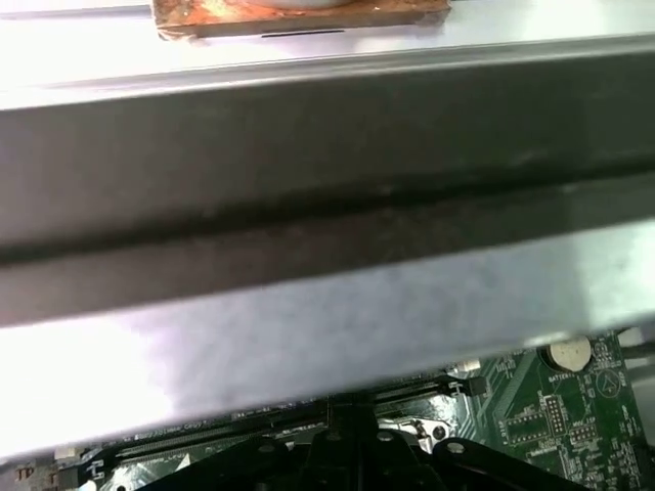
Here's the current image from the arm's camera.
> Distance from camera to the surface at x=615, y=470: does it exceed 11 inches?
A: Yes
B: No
B: No
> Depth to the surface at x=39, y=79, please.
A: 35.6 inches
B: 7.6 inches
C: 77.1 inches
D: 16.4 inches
B: 7.6 inches
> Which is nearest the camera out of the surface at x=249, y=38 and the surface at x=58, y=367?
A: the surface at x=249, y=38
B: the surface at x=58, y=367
B: the surface at x=58, y=367
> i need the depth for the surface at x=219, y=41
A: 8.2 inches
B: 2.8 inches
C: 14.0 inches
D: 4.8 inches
A: 8.2 inches
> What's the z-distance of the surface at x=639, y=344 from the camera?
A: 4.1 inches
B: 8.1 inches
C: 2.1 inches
B: 8.1 inches
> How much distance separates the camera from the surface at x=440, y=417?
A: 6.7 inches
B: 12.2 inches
A: 6.7 inches
